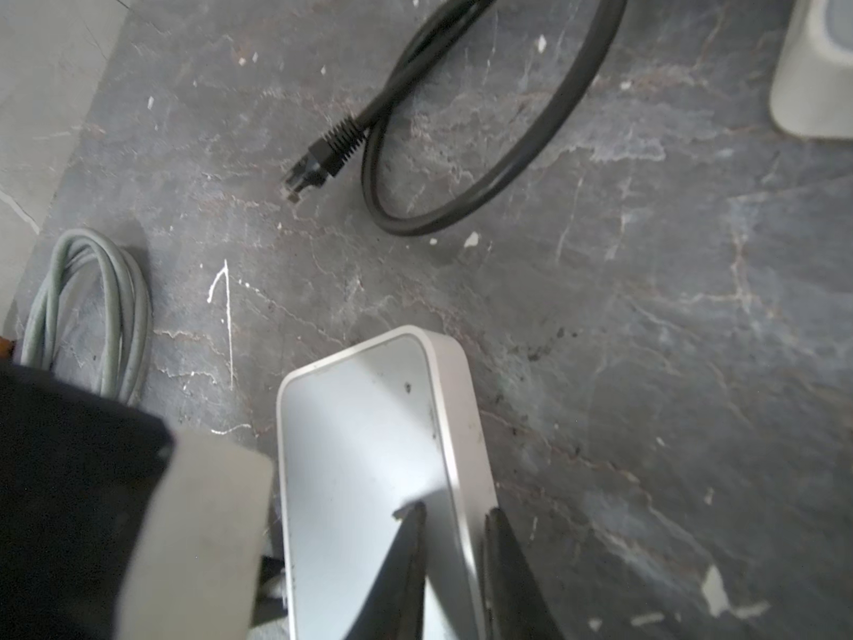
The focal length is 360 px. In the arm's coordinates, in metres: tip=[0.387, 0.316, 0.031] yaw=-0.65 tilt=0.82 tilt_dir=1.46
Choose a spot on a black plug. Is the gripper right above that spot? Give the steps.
Black plug: pixel (332, 150)
Spot straight below the gripper: (452, 525)
Gap right in the image ≈ -0.056 m
Gap up in the image ≈ 0.125 m
Image right, in the arm's axes = (cos(yaw), sin(yaw)) = (cos(-0.65), sin(-0.65)) = (0.796, -0.605)
Image up, in the arm's axes = (-sin(yaw), cos(yaw)) = (0.605, 0.796)
Move = gap right · image right + gap up · image up = -0.056 · (0.796, -0.605) + 0.125 · (0.605, 0.796) = (0.031, 0.133) m
New position = tip + move = (0.387, 0.316) + (0.031, 0.133) = (0.418, 0.449) m
Length of the move = √(0.031² + 0.133²) = 0.137 m
Lined up (within 0.02 m)? 0.137 ≥ 0.02, so no
